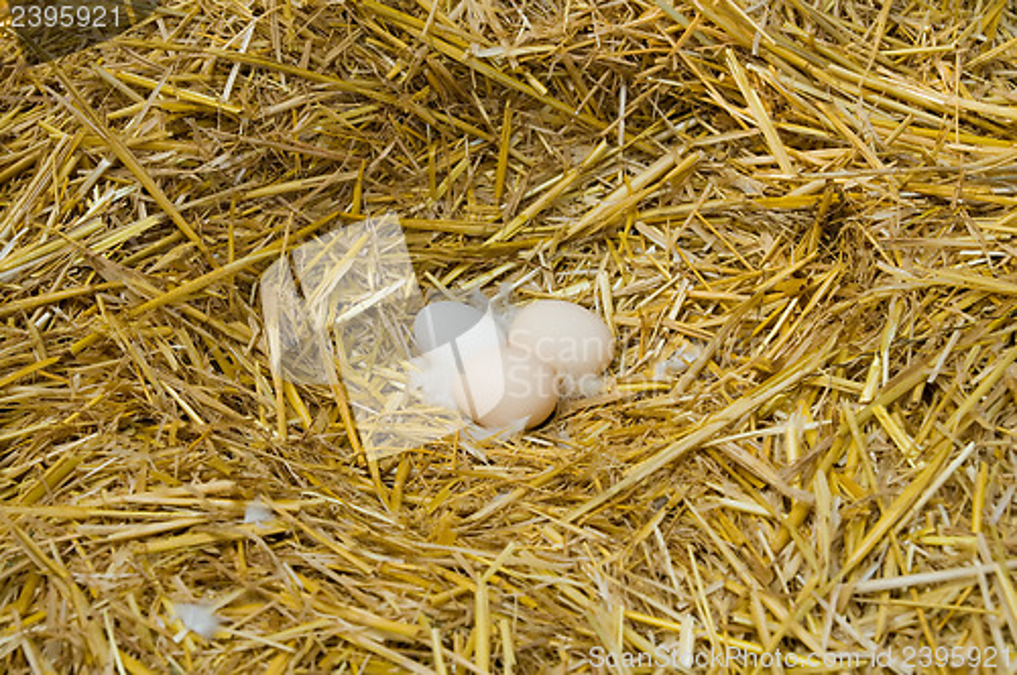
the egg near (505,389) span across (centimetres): 4.3
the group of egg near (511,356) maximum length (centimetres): 10.0
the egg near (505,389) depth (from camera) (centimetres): 68.7
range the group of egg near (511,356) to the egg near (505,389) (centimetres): 1.8
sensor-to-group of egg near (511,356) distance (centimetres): 69.1
